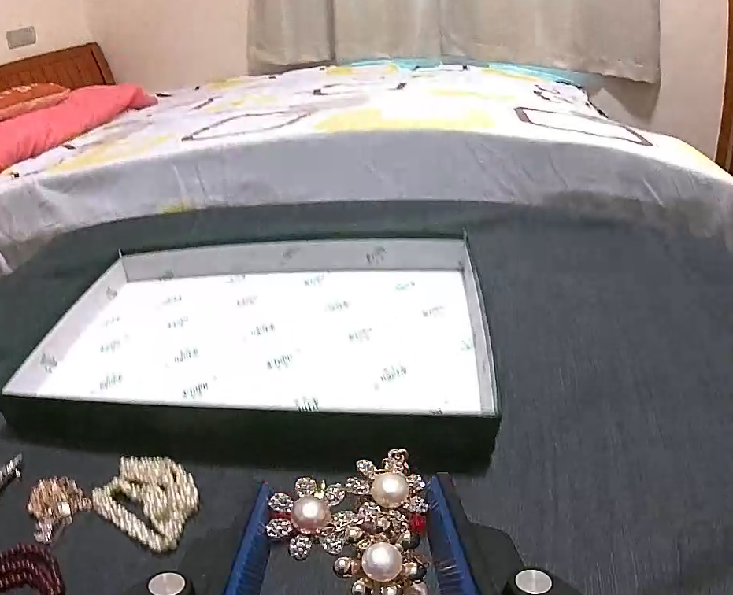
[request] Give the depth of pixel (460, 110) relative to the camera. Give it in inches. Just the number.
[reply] 29.4
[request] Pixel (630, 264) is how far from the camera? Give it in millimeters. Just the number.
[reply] 436
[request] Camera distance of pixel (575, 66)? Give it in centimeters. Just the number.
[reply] 161.9
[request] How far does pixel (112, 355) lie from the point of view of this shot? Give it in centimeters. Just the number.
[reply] 33.7
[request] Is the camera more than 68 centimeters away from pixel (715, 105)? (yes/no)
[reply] Yes
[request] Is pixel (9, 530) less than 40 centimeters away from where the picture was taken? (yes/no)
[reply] Yes
